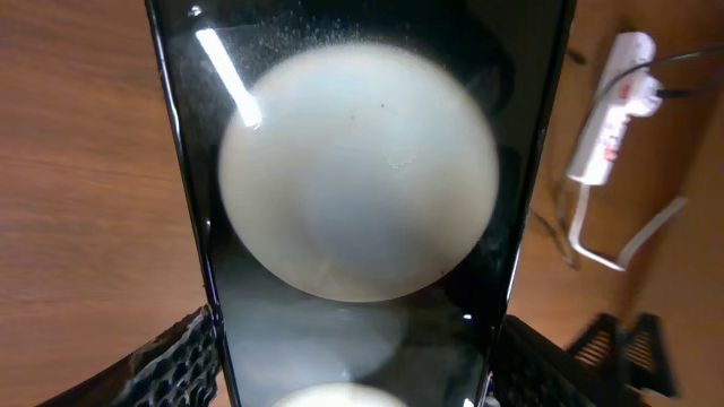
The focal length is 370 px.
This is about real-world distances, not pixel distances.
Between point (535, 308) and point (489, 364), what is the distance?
55.4 centimetres

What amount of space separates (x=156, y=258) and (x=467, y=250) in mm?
274

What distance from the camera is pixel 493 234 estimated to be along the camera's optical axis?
8.4 cm

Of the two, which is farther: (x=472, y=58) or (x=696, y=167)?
(x=696, y=167)

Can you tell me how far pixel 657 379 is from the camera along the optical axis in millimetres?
361

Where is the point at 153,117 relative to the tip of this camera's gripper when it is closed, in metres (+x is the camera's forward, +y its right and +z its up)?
(0.165, -0.148, 0.096)

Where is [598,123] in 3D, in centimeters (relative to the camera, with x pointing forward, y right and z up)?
(50.7, 32.9, 11.2)

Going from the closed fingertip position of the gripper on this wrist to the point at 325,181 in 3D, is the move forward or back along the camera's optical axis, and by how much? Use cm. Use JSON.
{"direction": "back", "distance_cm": 1.8}

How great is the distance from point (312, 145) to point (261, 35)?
0.022 metres

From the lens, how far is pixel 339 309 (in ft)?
0.299

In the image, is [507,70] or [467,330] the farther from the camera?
[467,330]

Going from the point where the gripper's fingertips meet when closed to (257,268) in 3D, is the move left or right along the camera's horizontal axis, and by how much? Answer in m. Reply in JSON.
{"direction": "left", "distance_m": 0.023}

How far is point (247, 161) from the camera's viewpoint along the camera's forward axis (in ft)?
0.246

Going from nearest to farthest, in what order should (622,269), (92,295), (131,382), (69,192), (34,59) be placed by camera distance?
(131,382), (34,59), (69,192), (92,295), (622,269)

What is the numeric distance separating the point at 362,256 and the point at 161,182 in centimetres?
24.3

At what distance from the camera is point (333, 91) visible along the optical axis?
7.0 centimetres

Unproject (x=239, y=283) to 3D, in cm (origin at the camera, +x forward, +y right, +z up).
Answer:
(8.7, -2.9, -1.9)

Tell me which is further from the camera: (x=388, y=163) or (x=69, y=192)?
(x=69, y=192)

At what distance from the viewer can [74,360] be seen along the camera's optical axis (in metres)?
0.274

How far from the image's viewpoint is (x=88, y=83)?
0.237 meters

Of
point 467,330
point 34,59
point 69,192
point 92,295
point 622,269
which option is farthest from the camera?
point 622,269

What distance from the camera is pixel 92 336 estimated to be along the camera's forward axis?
276 mm

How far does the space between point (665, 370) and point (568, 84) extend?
34.5 centimetres

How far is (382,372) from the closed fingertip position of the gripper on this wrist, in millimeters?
15

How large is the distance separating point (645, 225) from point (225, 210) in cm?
84.9

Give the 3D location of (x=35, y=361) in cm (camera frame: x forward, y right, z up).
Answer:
(26.2, -23.6, -11.3)

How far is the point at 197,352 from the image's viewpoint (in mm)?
82
